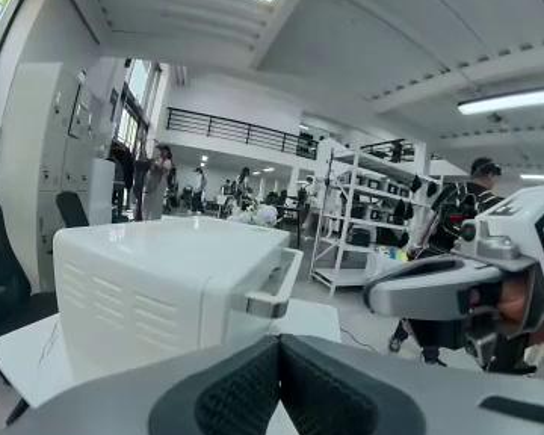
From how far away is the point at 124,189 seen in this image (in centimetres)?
336.0

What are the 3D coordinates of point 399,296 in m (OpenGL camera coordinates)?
(0.092, -0.057, -0.145)

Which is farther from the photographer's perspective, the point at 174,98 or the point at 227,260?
the point at 174,98

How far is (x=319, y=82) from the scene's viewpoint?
2988 millimetres

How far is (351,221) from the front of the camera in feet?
9.53

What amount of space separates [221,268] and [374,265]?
2.73 meters

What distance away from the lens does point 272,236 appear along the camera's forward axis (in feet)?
1.58

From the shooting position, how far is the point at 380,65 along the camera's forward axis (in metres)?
2.35

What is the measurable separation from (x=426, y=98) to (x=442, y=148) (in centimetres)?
169.4

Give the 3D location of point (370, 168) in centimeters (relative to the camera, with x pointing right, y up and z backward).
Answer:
(144.5, 73.3, -314.8)

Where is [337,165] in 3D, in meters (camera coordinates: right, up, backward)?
(0.991, 0.799, -3.340)

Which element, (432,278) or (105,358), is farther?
(105,358)

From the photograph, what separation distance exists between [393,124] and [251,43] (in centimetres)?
258.9

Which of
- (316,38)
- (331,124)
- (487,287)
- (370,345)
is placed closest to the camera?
(487,287)

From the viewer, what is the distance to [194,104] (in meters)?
5.09

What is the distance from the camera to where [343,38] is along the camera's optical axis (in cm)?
203.0

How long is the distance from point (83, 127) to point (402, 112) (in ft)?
13.74

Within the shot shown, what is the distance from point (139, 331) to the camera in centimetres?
20.3

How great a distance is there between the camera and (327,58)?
95.89 inches

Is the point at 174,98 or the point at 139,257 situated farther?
the point at 174,98

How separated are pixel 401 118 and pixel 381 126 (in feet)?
1.42

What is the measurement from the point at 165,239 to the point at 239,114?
5400 millimetres

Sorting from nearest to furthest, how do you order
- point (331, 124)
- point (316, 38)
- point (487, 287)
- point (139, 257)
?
point (487, 287) → point (139, 257) → point (316, 38) → point (331, 124)
